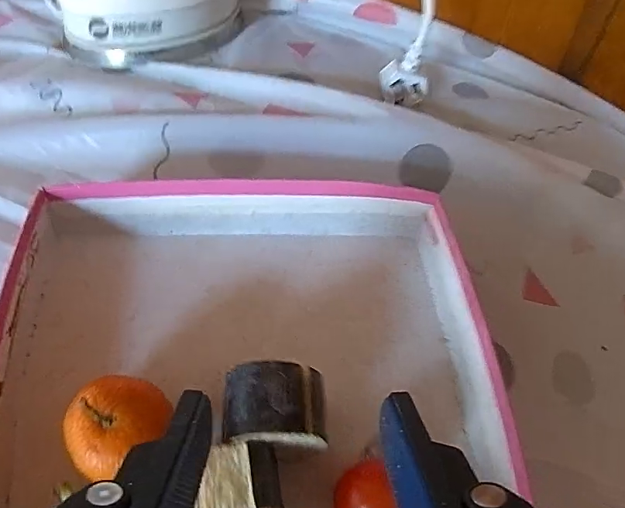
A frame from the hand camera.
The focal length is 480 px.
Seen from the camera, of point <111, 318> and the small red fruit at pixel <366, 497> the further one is point <111, 318>.
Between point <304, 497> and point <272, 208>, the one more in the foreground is point <304, 497>.
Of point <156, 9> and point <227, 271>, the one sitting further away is point <156, 9>.
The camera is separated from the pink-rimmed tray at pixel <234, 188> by 21cm.
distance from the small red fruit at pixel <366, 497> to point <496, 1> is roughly 39cm
